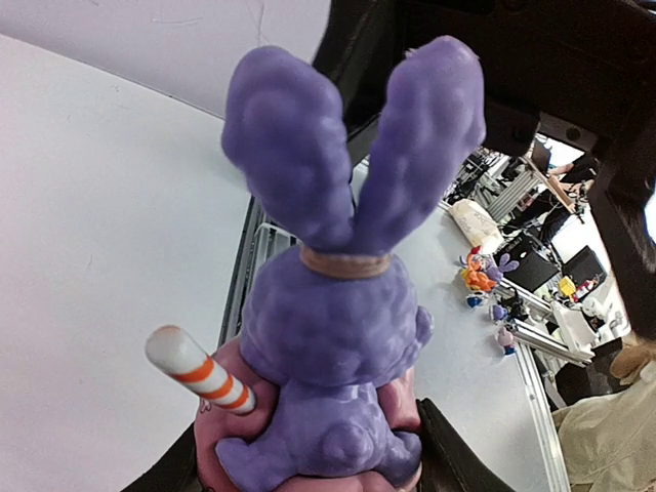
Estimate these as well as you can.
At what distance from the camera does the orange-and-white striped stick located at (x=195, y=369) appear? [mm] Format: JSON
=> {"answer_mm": 50}
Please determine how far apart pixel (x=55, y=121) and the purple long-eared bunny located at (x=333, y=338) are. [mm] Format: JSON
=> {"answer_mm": 519}
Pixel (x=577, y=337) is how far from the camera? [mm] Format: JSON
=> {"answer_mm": 676}
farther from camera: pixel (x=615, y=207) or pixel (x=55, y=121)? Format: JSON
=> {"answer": "pixel (x=55, y=121)"}
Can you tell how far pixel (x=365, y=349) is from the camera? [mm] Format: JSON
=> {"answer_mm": 62}
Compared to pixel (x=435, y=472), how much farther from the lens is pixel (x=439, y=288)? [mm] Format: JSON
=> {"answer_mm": 508}
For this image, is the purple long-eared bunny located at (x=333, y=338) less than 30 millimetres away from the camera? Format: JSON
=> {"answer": false}
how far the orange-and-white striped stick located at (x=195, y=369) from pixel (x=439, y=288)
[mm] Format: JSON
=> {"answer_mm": 577}
